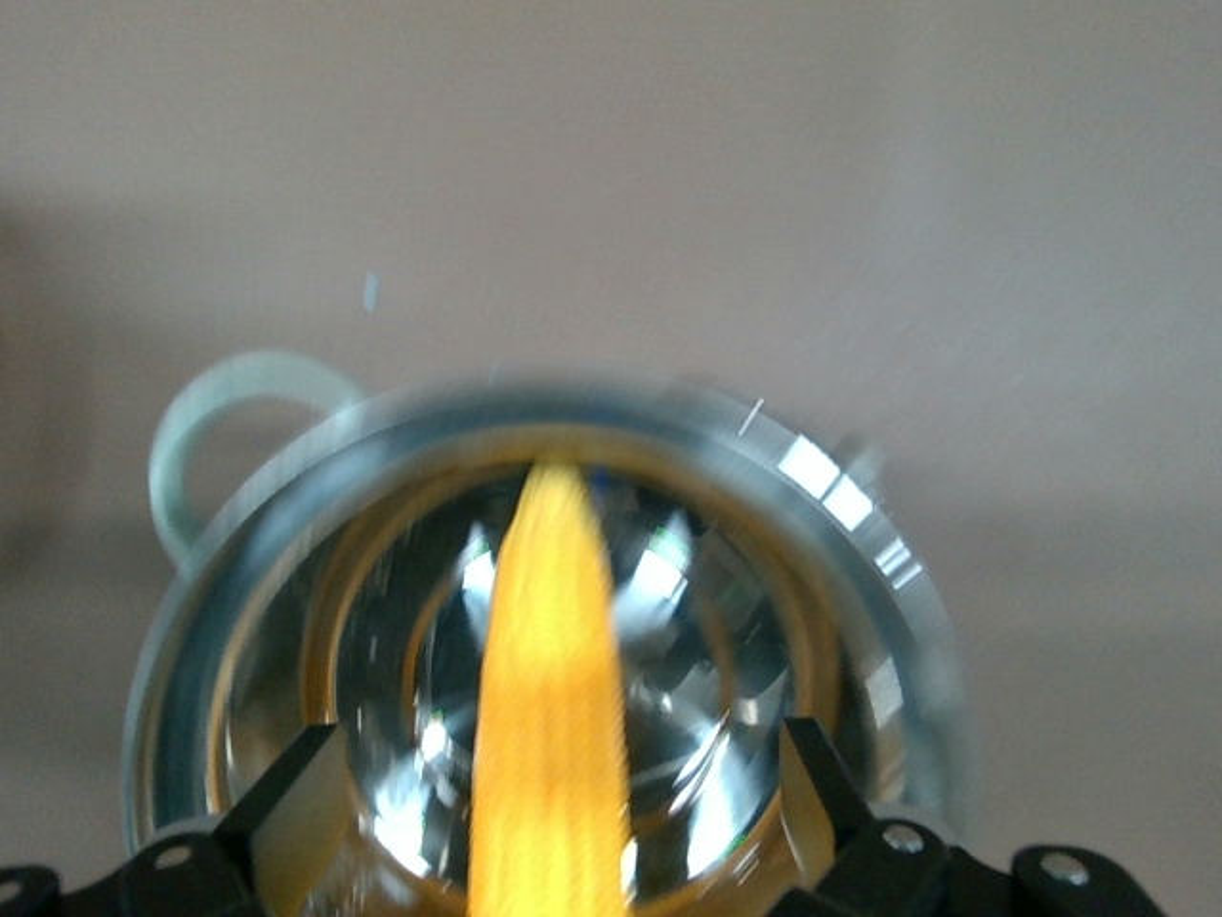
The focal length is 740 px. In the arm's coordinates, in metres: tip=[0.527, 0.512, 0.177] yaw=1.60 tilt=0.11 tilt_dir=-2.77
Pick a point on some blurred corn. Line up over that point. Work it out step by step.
Blurred corn: at (554, 669)
Going straight down, the gripper lands at: (573, 706)
Error right in the picture ~ -0.005 m
Error up in the picture ~ 0.008 m
Picture right, in the arm's axes = (cos(yaw), sin(yaw)) = (cos(1.60), sin(1.60)) = (-0.029, 1.000)
Picture up, in the arm's axes = (-sin(yaw), cos(yaw)) = (-1.000, -0.029)
Move = error right * picture right + error up * picture up = -0.005 * (-0.029, 1.000) + 0.008 * (-1.000, -0.029) = (-0.008, -0.005) m
Target = tip + move = (0.527, 0.512) + (-0.008, -0.005) = (0.519, 0.507) m
Length of the move = sqrt((-0.008)**2 + (-0.005)**2) = 0.009 m
Lined up before moving (within 0.02 m)? 0.009 < 0.02, so yes
